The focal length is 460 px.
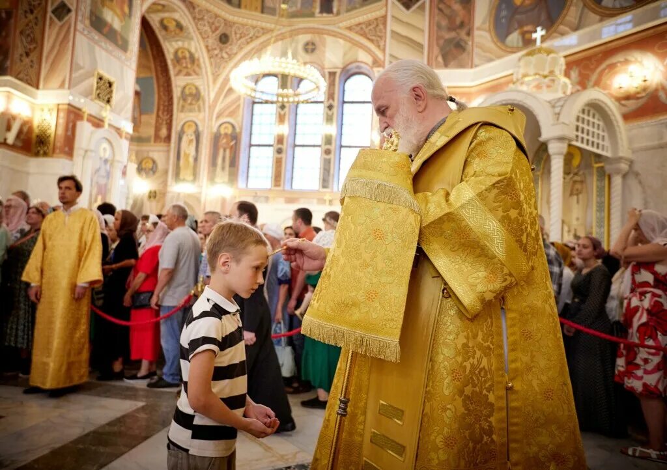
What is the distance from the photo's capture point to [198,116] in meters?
17.4

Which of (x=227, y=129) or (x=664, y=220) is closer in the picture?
(x=664, y=220)

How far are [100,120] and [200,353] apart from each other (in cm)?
1207

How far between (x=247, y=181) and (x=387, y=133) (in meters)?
16.2

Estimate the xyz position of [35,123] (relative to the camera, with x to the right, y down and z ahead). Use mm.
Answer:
(-6899, -2586, 10758)

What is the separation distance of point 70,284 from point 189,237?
1.13m

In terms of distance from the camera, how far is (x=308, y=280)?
431cm

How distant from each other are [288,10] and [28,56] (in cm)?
933

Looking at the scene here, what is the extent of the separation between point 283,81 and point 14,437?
52.4 ft

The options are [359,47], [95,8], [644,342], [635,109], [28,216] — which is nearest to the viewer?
[644,342]

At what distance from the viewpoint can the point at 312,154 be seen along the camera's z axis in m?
17.3

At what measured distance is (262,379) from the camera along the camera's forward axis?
330cm

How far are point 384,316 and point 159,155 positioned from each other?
1803cm

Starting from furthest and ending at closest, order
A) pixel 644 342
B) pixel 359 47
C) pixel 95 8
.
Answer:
pixel 359 47 → pixel 95 8 → pixel 644 342

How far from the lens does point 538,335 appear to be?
1.53 meters

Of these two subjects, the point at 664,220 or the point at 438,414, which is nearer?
the point at 438,414

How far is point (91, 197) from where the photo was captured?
447 inches

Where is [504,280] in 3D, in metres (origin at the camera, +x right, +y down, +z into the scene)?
(0.51, 0.14, 1.39)

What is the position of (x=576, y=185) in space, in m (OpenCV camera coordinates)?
(4.90, -1.01, 9.38)

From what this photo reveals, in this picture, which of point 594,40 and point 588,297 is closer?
point 588,297

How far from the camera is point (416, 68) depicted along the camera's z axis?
66.7 inches

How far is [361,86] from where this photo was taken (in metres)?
17.1

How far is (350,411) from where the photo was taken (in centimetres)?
160
